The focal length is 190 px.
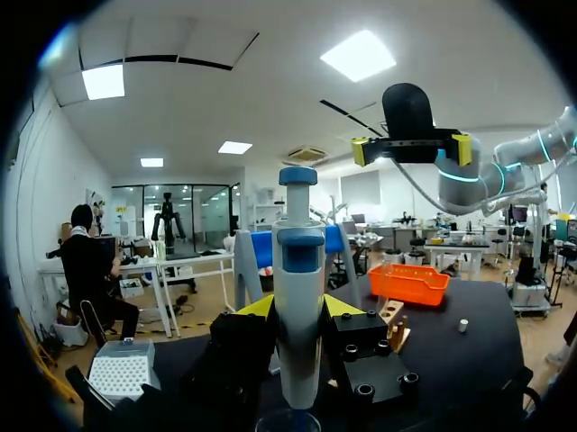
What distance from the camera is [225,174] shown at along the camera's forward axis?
546.0 centimetres

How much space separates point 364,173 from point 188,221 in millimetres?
5672

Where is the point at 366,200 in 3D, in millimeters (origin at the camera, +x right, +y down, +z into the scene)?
(2176, -799, 5762)

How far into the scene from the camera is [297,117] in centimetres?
262.9

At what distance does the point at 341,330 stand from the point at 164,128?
3.474 meters

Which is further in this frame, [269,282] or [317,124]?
[317,124]

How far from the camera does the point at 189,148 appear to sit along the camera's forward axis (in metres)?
3.289

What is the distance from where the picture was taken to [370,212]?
5.677 m

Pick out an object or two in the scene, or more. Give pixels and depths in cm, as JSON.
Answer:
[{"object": "pipette", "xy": [297, 307], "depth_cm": 9.1}]

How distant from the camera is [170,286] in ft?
8.762

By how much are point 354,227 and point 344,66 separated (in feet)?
6.740

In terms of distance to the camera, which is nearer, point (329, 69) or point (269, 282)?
point (329, 69)

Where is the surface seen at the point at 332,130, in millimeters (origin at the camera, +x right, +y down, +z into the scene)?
(623, -1709, 3120)

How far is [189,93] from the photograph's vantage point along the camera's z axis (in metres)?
1.620

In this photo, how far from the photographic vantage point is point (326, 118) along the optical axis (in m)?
2.659

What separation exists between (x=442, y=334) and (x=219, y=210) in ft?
20.305

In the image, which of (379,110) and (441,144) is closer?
(441,144)

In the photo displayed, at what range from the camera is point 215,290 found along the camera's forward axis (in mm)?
2722
